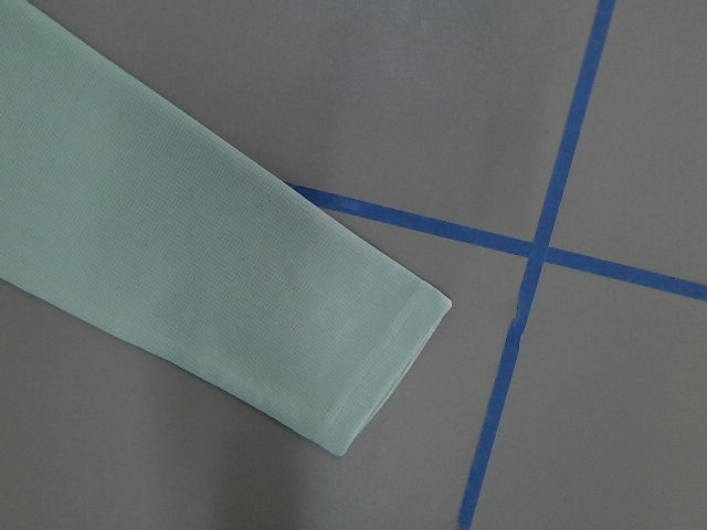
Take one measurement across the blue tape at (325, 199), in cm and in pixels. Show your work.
Actual span ≈ 14.6 cm
Opposite edges: (301, 193), (528, 249)
Apparent span = √((528 − 301)² + (249 − 193)²) = 234 px
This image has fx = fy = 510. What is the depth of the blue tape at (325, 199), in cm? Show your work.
Depth = focal length × actual span ÷ apparent span = 510 × 14.6 ÷ 234 = 31.8 cm
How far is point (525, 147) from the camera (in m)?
0.315
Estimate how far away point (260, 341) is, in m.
0.322
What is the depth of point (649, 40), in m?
0.311
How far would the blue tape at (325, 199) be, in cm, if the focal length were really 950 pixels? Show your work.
Depth = focal length × actual span ÷ apparent span = 950 × 14.6 ÷ 234 = 59.3 cm
